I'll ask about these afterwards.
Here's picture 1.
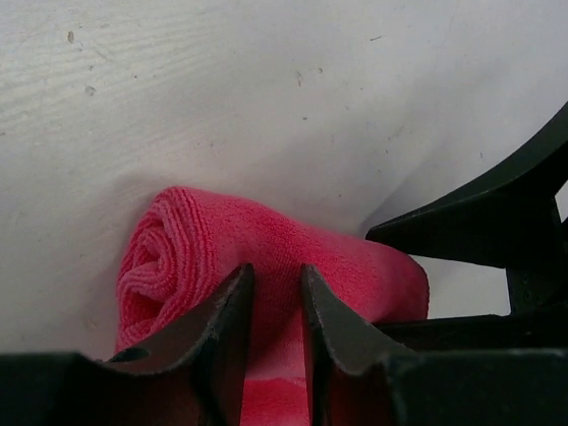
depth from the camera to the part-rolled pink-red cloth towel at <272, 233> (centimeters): 15.3
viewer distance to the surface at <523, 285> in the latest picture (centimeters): 19.6
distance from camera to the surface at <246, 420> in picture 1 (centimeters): 17.6
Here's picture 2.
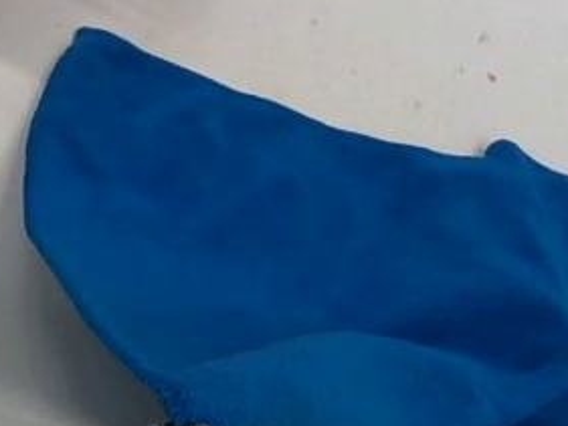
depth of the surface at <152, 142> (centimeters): 35.9
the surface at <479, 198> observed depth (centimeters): 43.0
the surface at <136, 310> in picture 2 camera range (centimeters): 32.2
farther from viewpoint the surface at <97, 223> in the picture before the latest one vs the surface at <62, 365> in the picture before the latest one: surface at <97, 223> in the picture before the latest one
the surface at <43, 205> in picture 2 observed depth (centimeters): 32.3
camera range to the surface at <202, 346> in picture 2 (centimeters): 32.8
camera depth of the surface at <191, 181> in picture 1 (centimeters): 17.2
